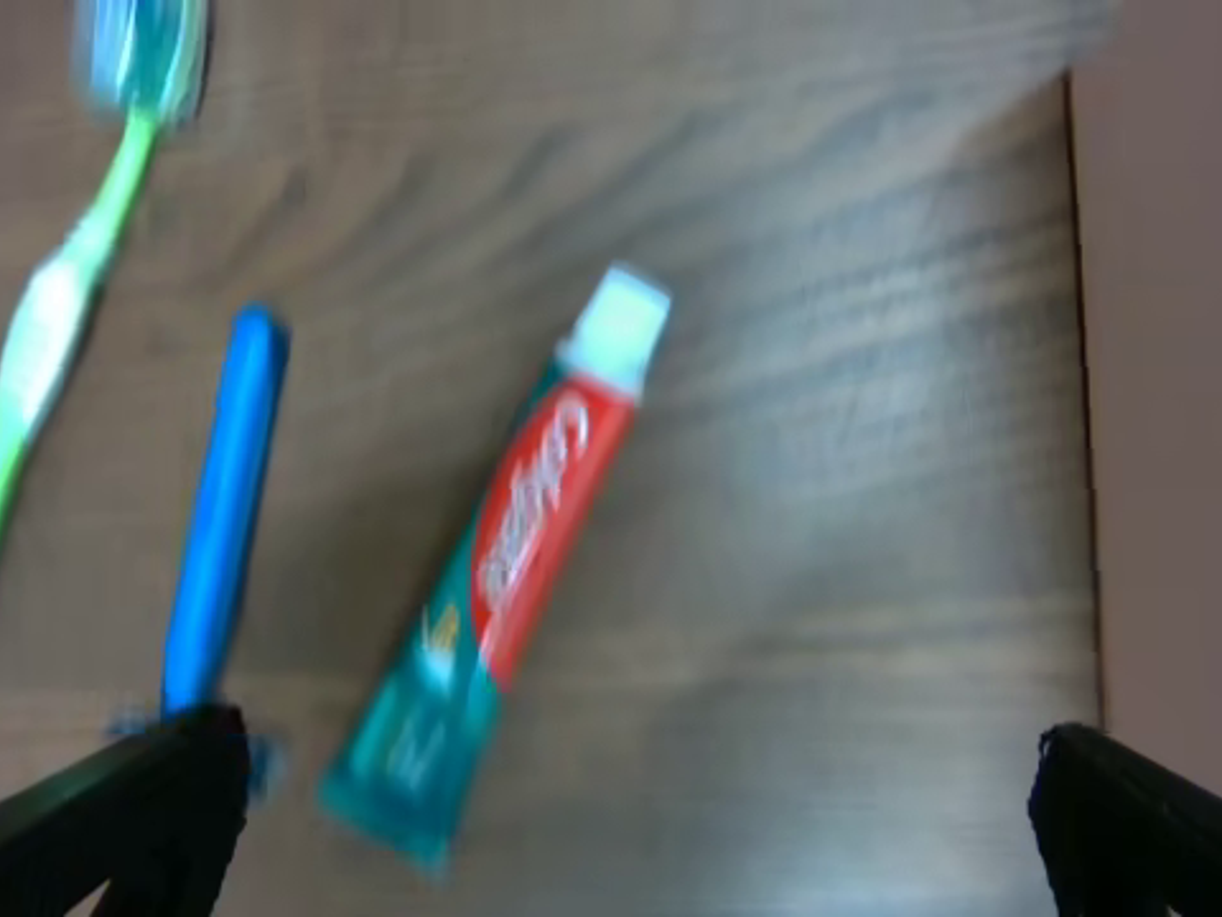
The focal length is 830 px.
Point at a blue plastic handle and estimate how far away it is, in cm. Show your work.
Location: (258, 352)
Edge pixels: (193, 507), (253, 519)
Size in pixels = sqrt((253 - 193)^2 + (519 - 507)^2) = 61 px
Real size: about 1.3 cm
Distance = focal length * real size / size in pixels = 830 * 1.3 / 61 = 17.7 cm
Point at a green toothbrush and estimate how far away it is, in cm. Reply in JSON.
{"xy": [115, 52], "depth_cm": 17.7}
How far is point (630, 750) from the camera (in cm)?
20.2
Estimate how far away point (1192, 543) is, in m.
0.149
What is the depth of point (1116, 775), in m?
0.079
